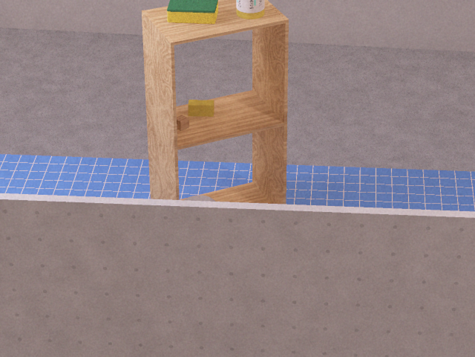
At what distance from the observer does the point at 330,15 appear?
546.9cm

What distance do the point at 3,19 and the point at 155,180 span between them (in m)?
2.71

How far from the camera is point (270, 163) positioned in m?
3.19

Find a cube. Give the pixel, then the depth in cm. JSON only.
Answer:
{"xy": [182, 123], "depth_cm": 302.7}

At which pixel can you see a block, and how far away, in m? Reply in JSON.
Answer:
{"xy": [200, 108], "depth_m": 3.081}

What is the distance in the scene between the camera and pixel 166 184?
3.08 m

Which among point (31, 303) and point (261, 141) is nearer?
point (31, 303)

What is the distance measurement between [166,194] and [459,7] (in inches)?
102.25

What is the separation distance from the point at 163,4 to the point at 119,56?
0.937 feet

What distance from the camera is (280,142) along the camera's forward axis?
3107mm

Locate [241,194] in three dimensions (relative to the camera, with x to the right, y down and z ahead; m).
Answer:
(0.010, 0.038, 3.283)

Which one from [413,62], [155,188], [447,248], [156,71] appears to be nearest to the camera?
[447,248]

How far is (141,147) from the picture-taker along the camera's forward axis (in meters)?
4.84

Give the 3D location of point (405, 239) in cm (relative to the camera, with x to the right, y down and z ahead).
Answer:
(30.3, 10.9, 246.2)

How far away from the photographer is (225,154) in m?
4.80

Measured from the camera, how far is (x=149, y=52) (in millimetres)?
2988

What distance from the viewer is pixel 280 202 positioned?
3192mm

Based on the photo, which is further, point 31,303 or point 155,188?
point 155,188

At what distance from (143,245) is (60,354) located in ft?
1.04
